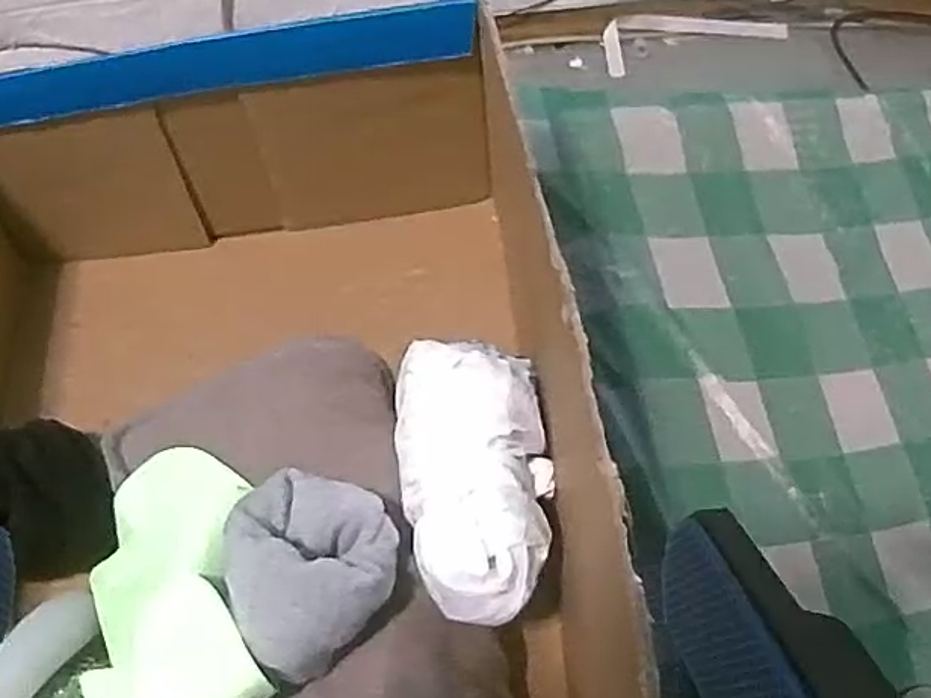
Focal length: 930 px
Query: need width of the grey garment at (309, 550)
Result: 1.9 inches
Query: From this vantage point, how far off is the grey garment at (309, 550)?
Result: 9.9 inches
